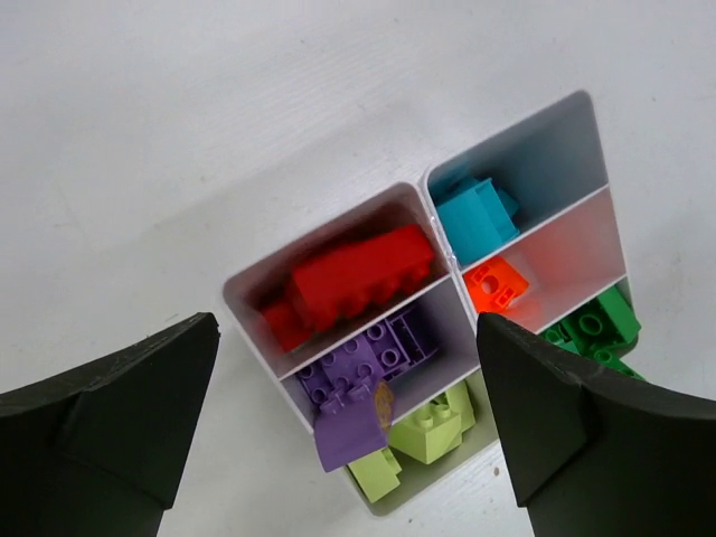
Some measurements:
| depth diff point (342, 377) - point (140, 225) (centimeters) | -5.5 |
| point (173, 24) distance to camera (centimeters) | 31.5 |
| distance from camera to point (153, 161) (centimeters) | 30.5 |
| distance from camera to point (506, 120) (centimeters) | 34.0 |
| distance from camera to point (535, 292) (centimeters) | 31.8 |
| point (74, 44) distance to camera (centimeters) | 30.5 |
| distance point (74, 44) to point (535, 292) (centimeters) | 37.3 |
